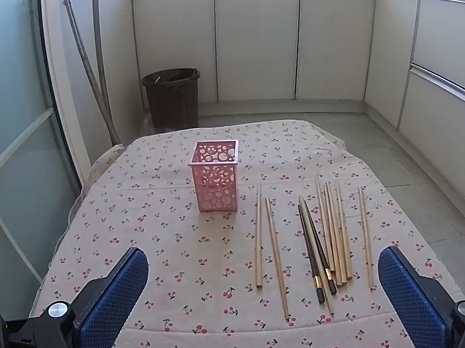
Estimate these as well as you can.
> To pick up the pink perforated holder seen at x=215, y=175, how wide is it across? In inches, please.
Around 2.8 inches, I'd say.
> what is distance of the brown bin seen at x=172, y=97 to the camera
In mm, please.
It's about 1106 millimeters away.
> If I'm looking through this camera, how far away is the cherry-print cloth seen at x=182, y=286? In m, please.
The cherry-print cloth seen at x=182, y=286 sits about 0.355 meters away.
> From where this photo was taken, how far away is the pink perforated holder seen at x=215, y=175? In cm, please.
Estimated at 44.7 centimeters.
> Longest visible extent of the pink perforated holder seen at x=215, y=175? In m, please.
Maybe 0.123 meters.
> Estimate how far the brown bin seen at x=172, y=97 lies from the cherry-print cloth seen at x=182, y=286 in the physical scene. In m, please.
Around 0.920 meters, point to point.
